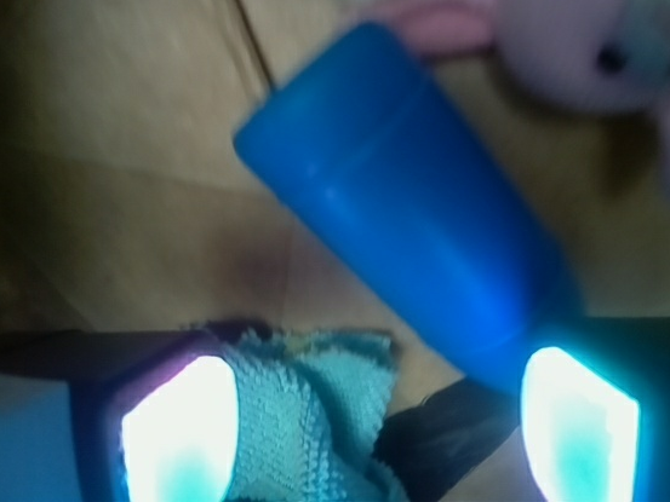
True or false: from the camera, it is false that the pink plush toy is left of the blue bottle at (361, 145)?
Answer:
true
Would a gripper entering from the right border of the photo reach the pink plush toy sooner than one entering from the left border?
Answer:
yes
